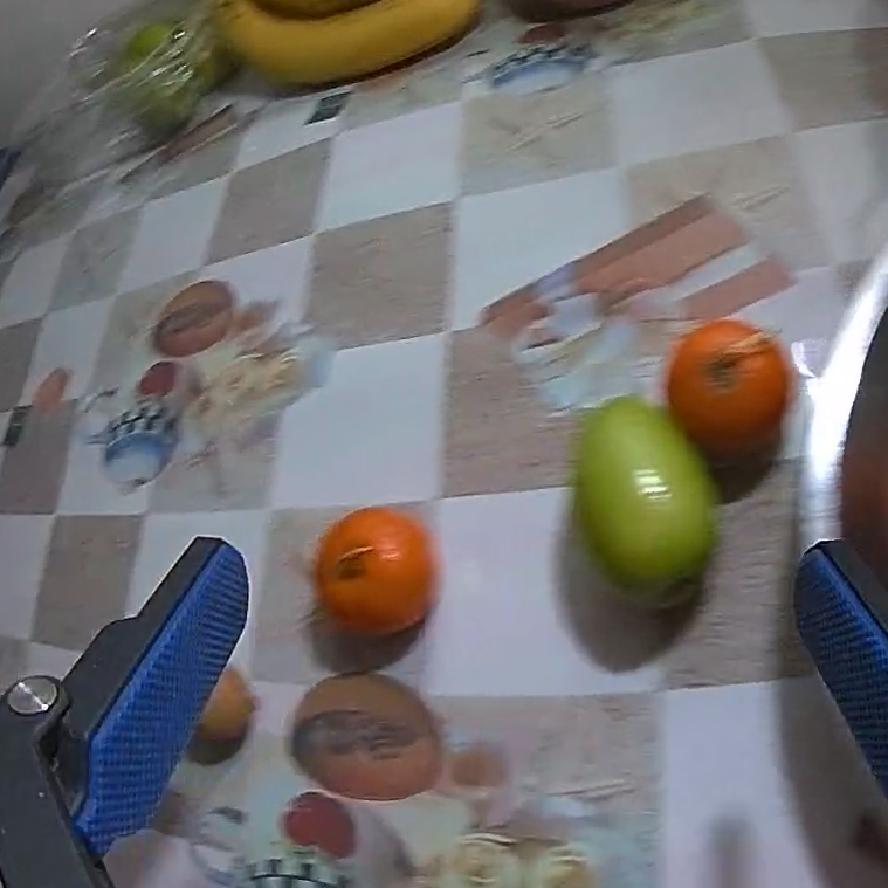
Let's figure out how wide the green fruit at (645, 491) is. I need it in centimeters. I'd estimate 3.4 cm.
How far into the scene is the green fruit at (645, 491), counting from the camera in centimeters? The camera is 16.4 cm from the green fruit at (645, 491).
